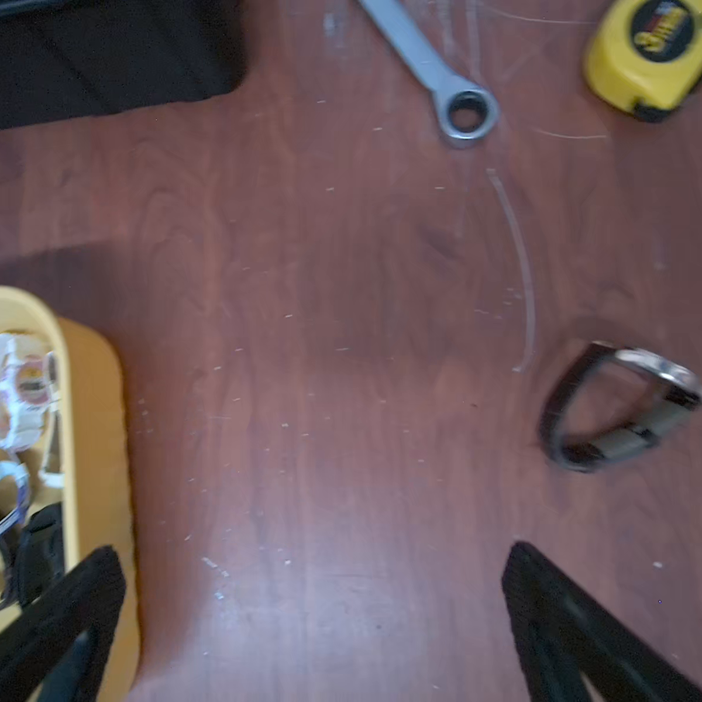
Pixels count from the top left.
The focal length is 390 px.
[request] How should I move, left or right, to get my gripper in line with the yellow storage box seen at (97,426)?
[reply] left
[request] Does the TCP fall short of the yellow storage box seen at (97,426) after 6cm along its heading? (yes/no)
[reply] yes
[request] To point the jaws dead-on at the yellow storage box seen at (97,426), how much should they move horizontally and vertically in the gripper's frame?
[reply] left 12.4cm, down 4.7cm
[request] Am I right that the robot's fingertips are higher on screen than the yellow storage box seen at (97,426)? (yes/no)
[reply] no
